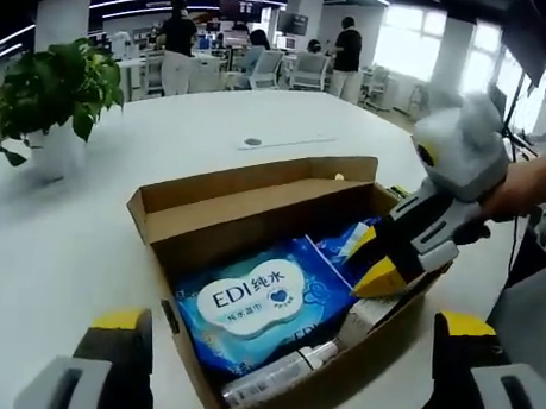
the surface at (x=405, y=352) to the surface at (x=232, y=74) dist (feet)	9.7
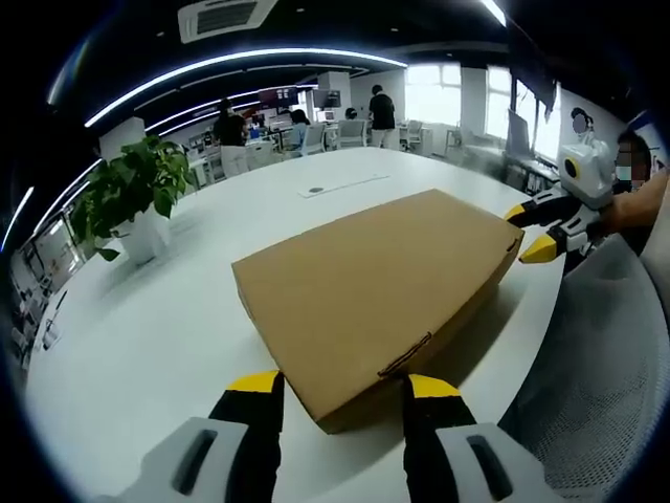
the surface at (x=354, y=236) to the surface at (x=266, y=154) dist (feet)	9.9
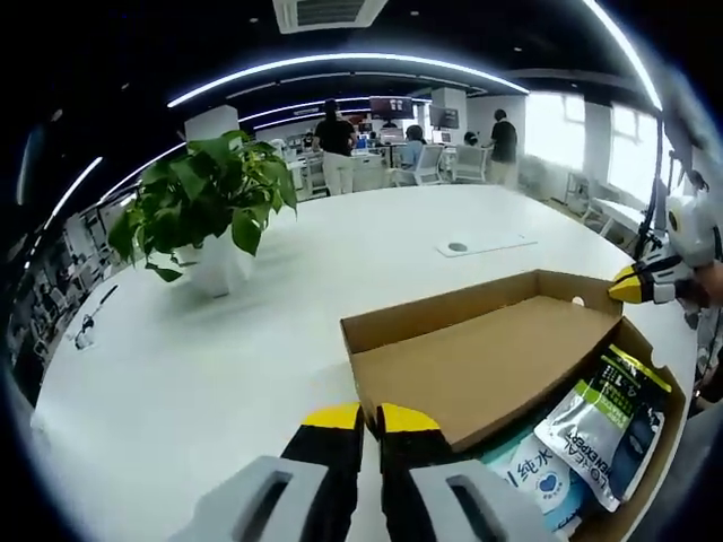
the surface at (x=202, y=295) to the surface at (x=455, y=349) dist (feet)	1.6
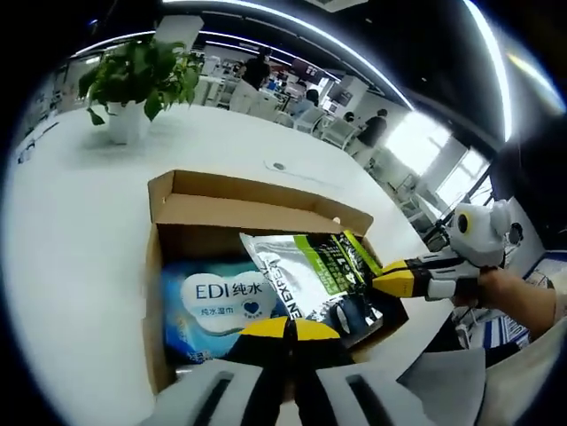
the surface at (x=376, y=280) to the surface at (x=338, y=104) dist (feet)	12.7
